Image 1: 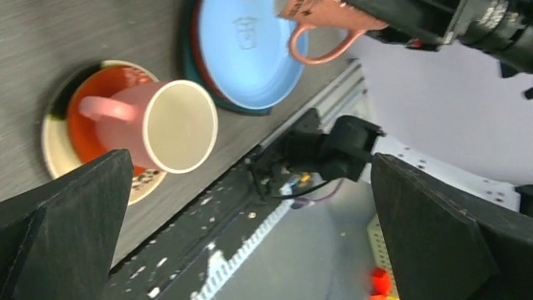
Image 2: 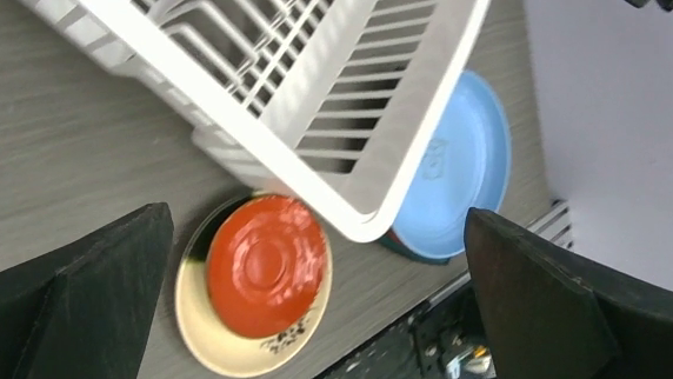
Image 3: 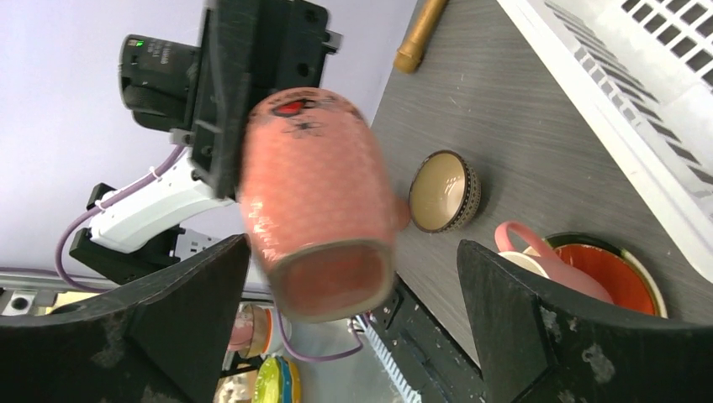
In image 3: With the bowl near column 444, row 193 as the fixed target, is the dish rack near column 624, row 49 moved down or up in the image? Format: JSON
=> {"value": "down"}
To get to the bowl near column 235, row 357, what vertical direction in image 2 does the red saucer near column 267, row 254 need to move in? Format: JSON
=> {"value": "down"}
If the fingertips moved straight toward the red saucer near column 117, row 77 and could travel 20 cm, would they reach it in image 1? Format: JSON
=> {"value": false}
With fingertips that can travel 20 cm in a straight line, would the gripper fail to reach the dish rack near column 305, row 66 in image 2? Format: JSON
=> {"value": true}
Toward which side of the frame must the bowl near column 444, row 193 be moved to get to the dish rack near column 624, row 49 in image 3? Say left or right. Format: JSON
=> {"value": "right"}
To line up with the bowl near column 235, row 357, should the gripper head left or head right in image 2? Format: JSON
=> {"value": "left"}
